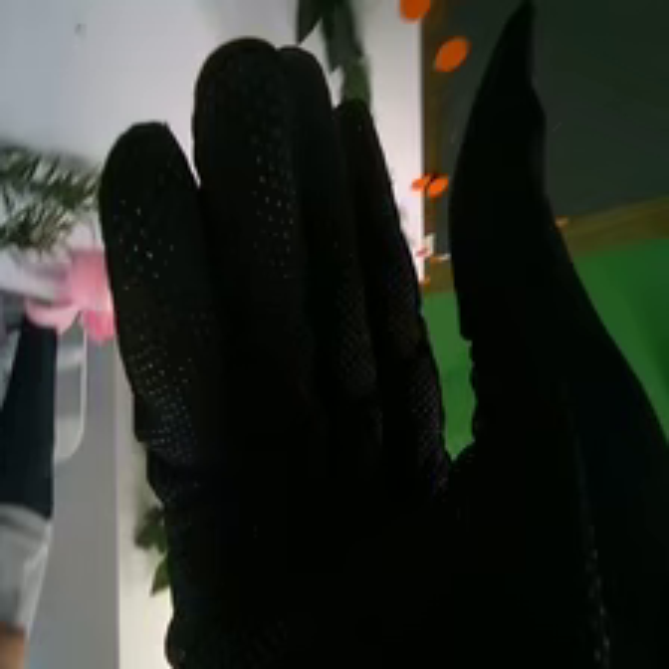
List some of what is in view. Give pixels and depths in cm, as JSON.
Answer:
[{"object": "pink flower", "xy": [85, 291], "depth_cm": 23.5}]

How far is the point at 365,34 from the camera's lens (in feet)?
0.43

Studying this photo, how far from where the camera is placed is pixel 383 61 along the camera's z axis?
0.471 ft

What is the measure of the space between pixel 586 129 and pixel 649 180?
12.5 cm

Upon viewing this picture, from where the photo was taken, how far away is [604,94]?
18.5 centimetres

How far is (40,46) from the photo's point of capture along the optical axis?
0.12 m

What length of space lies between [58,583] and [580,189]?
3.55 meters

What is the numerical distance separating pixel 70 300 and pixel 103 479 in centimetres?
307.3

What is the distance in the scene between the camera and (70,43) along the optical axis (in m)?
0.12

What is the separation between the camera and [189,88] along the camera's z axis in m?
0.14

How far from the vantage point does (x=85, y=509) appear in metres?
2.66

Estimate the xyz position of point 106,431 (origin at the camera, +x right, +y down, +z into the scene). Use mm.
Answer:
(-1897, 457, 2739)

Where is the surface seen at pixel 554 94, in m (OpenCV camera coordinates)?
(0.114, -0.071, 0.177)

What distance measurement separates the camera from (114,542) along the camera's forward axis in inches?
104.66

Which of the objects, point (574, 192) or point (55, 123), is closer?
point (55, 123)

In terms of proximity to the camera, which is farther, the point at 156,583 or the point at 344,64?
the point at 156,583

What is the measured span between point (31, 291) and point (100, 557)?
3096 mm

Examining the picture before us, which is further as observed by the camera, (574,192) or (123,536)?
(123,536)
